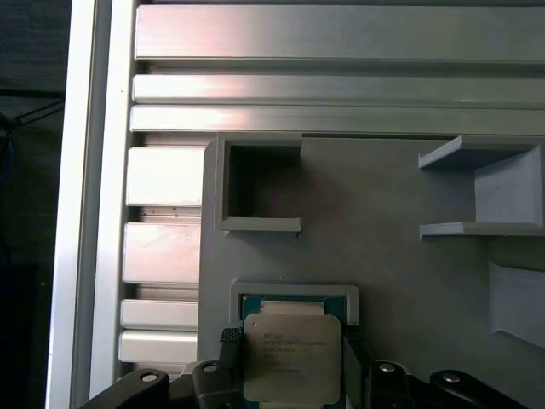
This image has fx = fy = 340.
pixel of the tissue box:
tissue box not found
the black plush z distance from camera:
no black plush in view
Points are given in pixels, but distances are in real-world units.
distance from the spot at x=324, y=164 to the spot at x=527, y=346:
130 mm
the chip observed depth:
146 mm
